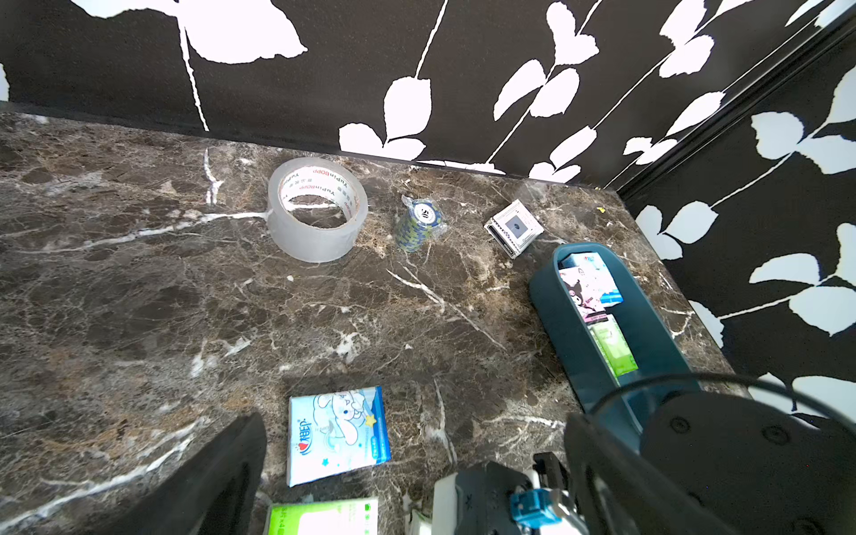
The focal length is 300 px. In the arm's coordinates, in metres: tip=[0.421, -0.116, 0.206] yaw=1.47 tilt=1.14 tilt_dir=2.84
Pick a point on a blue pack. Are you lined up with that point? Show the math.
Blue pack: at (338, 435)
Where the gripper would land if lowered vertically: (329, 465)
Gap right in the picture ≈ 0.003 m
Gap up in the picture ≈ 0.018 m
Picture right, in the arm's axes = (cos(yaw), sin(yaw)) = (cos(1.47), sin(1.47)) = (0.101, 0.995)
Picture up, in the arm's axes = (-sin(yaw), cos(yaw)) = (-0.995, 0.101)
Move = gap right × picture right + gap up × picture up = 0.003 × (0.101, 0.995) + 0.018 × (-0.995, 0.101) = (-0.018, 0.005) m
Goal = tip + move = (0.421, -0.116) + (-0.018, 0.005) = (0.403, -0.111) m
Distance to move = √((-0.018)² + 0.005²) = 0.019 m
Lined up (within 0.02 m)? 0.019 < 0.02, so yes
